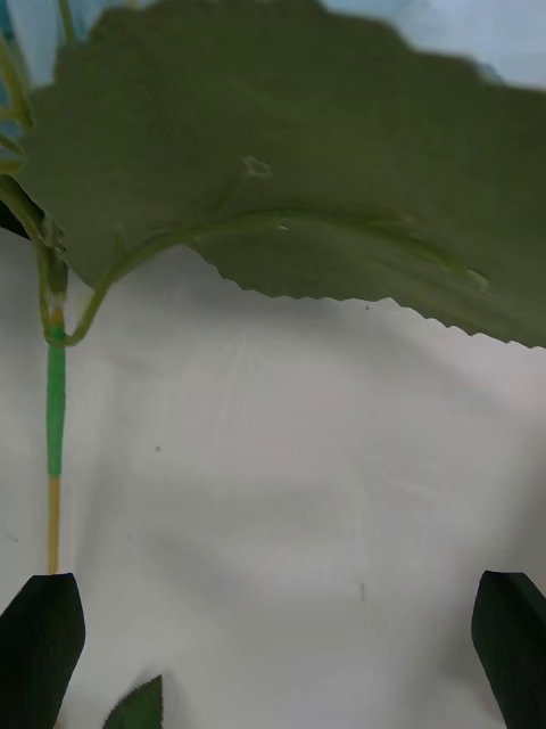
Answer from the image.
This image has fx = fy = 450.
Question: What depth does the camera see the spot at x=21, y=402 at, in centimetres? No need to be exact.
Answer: 14 centimetres.

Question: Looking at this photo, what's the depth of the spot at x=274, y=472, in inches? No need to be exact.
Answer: 6 inches.

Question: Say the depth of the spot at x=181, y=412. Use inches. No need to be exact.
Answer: 6 inches.

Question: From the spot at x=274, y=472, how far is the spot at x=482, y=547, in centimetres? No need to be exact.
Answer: 8 centimetres.

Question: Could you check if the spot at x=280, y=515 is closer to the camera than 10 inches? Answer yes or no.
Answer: Yes.

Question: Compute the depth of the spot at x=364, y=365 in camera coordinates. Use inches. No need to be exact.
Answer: 5 inches.

